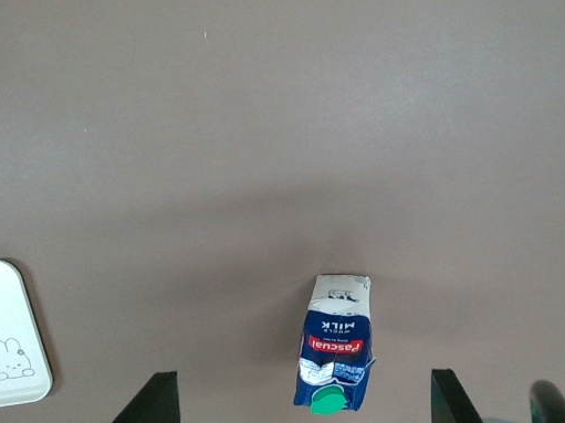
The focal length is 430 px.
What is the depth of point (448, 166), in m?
0.563
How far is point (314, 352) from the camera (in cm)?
42.2
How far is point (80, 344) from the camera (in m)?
0.622
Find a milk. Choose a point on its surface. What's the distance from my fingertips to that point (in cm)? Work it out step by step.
Where the fingertips would meet: pixel (305, 377), depth ≈ 16.4 cm
Milk: pixel (336, 340), depth ≈ 44.4 cm
Ahead = object depth − fingertip depth = 44.4 − 16.4 = 28.0 cm
Right of the fingertips ≈ 1.4 cm
Down from the fingertips ≈ 6.4 cm
Total distance = √(ahead² + right² + down²) = √(28.0² + 1.4² + 6.4²) = 28.8 cm
